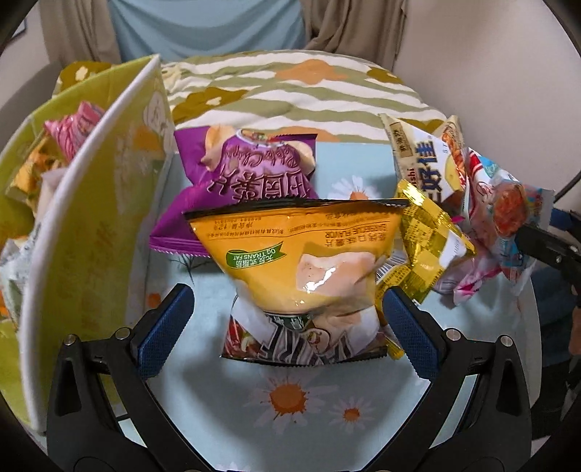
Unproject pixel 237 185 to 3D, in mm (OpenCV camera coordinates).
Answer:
(-30, -22, 128)

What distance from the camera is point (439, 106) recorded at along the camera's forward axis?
2.549 feet

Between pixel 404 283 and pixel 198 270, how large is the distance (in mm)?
153

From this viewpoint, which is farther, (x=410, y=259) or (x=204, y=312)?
(x=204, y=312)

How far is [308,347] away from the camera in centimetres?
10.1

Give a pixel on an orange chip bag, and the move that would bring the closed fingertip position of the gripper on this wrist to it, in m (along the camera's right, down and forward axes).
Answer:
[301,250], offset (0.006, -0.023, -0.033)

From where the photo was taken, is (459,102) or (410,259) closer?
(410,259)

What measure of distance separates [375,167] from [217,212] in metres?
0.199

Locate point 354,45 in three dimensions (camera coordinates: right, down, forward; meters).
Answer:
(0.377, -1.020, 0.950)

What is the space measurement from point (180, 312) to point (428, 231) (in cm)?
15.0

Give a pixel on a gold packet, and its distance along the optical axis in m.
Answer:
(425, 239), 0.124 m

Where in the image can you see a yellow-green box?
[87,225]

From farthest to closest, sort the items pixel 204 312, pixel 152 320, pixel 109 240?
pixel 204 312 → pixel 109 240 → pixel 152 320

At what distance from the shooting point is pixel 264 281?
9.4 cm

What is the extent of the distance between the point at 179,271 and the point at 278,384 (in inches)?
4.71

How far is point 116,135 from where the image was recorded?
103mm

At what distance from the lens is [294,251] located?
0.098 meters

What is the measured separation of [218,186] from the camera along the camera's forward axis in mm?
124

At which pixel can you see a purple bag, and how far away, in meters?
(247,181), 0.130 meters

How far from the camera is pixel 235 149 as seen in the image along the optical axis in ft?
0.428

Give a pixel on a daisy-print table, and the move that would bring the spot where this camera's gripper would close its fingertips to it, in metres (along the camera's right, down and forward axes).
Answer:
[290, 399], offset (0.001, 0.093, -0.007)

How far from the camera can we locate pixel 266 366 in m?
0.137
